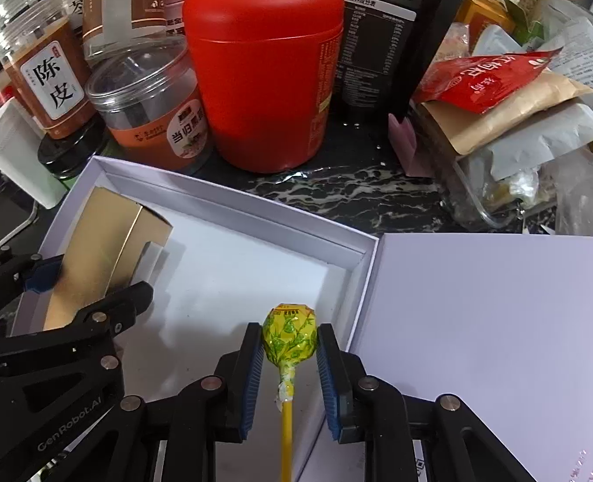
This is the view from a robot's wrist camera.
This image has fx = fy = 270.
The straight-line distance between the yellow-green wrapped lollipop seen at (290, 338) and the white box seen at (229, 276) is 97 millimeters.
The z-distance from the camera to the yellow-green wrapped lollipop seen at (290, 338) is 102 millimeters.
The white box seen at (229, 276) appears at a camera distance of 187 millimeters.
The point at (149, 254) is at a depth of 136 millimeters.
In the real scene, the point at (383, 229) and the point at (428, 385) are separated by 142 millimeters, point to point.
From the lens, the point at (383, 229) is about 211 millimeters away.
